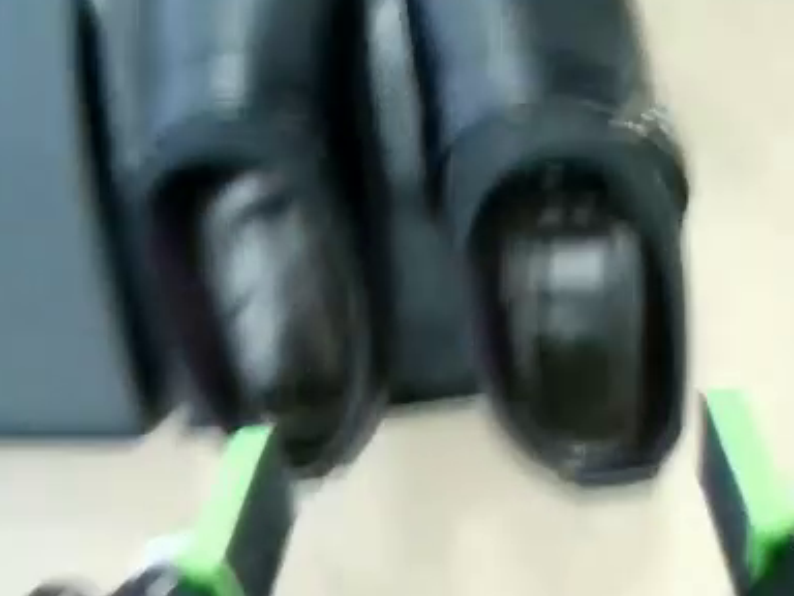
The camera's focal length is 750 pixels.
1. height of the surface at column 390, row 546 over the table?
0 mm
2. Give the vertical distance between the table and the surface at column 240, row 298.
127 mm
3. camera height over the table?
373 mm
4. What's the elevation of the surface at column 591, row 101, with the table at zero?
178 mm
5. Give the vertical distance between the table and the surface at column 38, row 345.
76 mm
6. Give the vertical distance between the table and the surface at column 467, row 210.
178 mm
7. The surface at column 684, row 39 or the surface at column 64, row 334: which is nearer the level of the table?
the surface at column 684, row 39
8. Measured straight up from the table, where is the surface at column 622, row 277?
164 mm
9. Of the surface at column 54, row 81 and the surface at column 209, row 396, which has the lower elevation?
the surface at column 54, row 81
